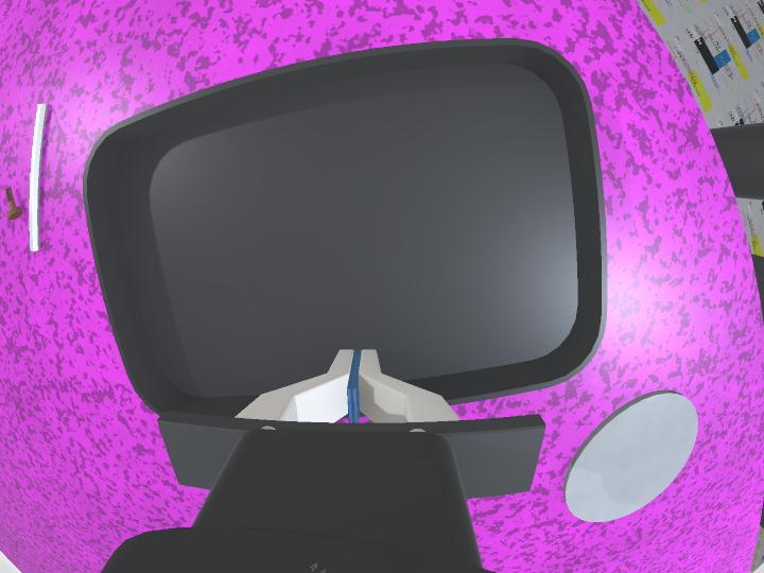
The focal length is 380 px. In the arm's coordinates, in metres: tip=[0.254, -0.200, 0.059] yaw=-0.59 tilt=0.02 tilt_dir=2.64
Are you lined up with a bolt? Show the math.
Bolt: at (15, 209)
Spot straight below the gripper: (360, 354)
Gap right in the image ≈ -0.191 m
Gap up in the image ≈ 0.075 m
Image right, in the arm's axes = (cos(yaw), sin(yaw)) = (cos(-0.59), sin(-0.59)) = (0.831, -0.556)
Image up, in the arm's axes = (-sin(yaw), cos(yaw)) = (0.556, 0.831)
Move = gap right × image right + gap up × image up = -0.191 × (0.831, -0.556) + 0.075 × (0.556, 0.831) = (-0.117, 0.169) m
New position = tip + move = (0.254, -0.200) + (-0.117, 0.169) = (0.137, -0.031) m
Distance to move = √((-0.117)² + 0.169²) = 0.206 m
Lined up (within 0.02 m)? 0.206 ≥ 0.02, so no
